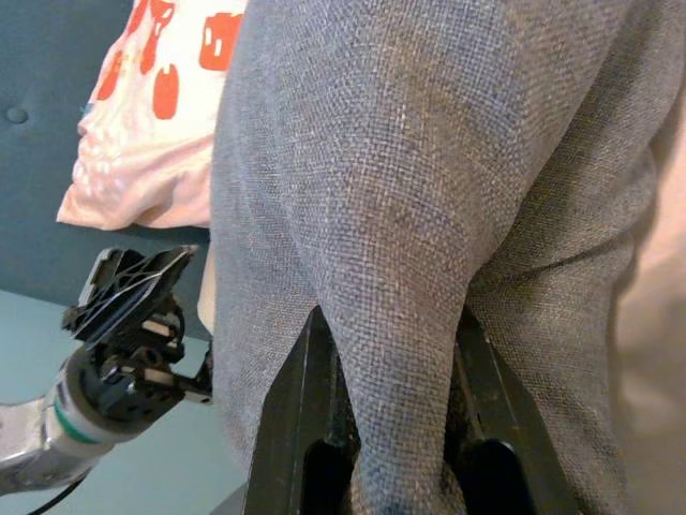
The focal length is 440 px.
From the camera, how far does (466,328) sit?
0.08m

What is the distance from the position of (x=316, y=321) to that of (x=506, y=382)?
3.4 centimetres

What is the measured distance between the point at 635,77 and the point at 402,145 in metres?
0.08

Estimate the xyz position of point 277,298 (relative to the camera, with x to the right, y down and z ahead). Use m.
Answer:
(-0.018, 0.013, 0.122)

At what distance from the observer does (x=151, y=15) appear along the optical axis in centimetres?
54.7

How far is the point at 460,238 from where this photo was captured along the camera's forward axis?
0.220ft

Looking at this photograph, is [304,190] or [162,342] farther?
[162,342]

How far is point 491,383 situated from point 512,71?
51 mm

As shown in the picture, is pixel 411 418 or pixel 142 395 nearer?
pixel 411 418

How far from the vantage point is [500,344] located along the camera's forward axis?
0.326 ft

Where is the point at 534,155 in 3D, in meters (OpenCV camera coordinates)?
(0.035, -0.018, 0.077)

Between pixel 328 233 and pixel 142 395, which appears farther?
pixel 142 395

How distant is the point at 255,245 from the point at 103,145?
52.6 cm

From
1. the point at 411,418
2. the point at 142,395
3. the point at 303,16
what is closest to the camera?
the point at 411,418

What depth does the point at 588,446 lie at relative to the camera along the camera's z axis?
0.10 m

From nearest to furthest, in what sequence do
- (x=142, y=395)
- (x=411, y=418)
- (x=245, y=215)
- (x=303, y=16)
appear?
1. (x=411, y=418)
2. (x=303, y=16)
3. (x=245, y=215)
4. (x=142, y=395)

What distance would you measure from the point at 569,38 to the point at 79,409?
0.29 metres

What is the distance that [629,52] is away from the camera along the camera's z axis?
103 millimetres

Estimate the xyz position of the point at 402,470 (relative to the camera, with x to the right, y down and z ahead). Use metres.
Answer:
(0.009, 0.030, 0.060)

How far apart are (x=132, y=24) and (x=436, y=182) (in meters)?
0.69

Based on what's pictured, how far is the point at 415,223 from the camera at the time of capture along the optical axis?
0.07 m

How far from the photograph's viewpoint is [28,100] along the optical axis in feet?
2.08

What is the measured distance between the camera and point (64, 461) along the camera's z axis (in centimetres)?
26.5
